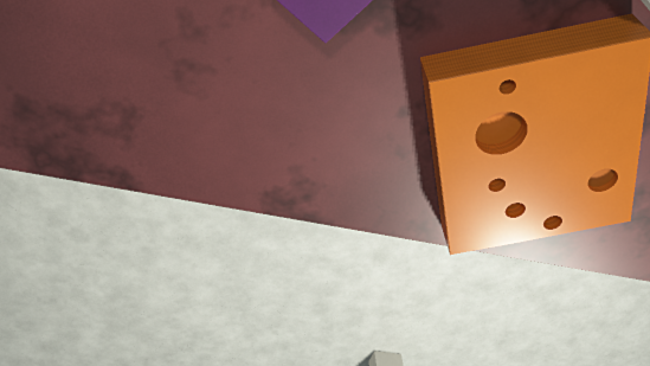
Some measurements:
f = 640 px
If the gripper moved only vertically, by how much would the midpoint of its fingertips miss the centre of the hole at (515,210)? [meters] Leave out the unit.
0.180
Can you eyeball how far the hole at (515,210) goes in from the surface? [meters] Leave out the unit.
0.008
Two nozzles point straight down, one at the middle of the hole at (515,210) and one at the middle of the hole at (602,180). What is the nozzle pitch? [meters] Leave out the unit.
0.052
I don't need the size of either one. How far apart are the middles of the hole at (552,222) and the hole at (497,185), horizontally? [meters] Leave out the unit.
0.050
